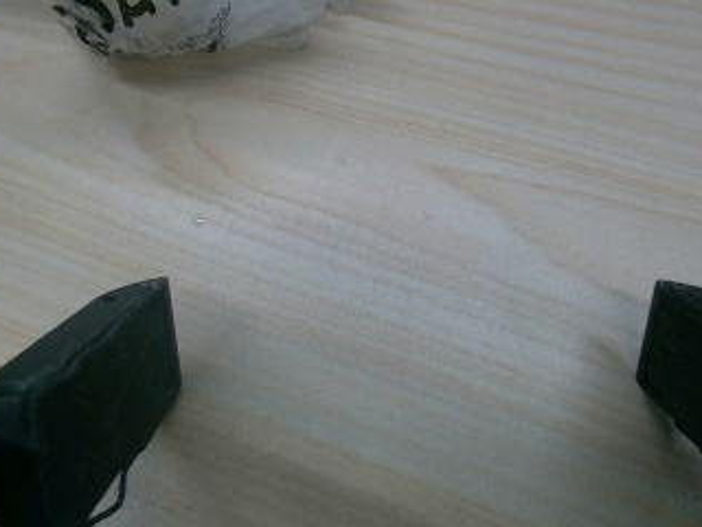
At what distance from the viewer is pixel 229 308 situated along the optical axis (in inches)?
4.16

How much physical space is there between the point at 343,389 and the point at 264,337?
0.020 metres

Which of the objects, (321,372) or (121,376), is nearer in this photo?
(121,376)

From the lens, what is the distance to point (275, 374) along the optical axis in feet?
0.324

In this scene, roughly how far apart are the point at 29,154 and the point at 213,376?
3.23 inches

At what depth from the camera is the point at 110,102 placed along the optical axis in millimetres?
135

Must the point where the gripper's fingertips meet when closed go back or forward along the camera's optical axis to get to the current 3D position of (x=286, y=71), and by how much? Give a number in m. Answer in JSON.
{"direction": "forward", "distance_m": 0.027}

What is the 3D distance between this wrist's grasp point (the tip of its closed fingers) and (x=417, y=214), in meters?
0.019

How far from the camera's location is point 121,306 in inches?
2.77

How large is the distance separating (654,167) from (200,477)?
5.03 inches

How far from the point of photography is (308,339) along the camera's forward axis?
0.102 meters

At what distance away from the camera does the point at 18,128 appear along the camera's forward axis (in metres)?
0.132

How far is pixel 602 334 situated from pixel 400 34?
104mm

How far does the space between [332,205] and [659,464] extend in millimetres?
87

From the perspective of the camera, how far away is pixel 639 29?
143 mm

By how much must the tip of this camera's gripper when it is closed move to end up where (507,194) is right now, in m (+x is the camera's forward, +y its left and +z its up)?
(0.005, -0.027, 0.024)

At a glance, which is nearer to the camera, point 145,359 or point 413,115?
point 145,359

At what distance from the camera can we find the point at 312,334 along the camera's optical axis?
0.102m

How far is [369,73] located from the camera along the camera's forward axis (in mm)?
137

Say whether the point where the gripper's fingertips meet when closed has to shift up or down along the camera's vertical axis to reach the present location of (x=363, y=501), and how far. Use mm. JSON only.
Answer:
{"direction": "down", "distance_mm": 37}

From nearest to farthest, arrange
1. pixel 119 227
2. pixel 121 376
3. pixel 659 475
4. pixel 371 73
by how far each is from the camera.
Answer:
pixel 121 376
pixel 659 475
pixel 119 227
pixel 371 73

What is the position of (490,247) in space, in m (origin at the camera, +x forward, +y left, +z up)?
(0.110, -0.033, 0.004)

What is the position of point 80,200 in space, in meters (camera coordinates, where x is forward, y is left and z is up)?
(0.120, 0.067, 0.016)

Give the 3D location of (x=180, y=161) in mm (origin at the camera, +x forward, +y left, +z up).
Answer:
(125, 44, 26)

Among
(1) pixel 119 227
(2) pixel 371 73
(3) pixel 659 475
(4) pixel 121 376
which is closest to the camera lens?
(4) pixel 121 376

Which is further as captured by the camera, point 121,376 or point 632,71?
point 632,71

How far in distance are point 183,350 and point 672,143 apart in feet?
0.433
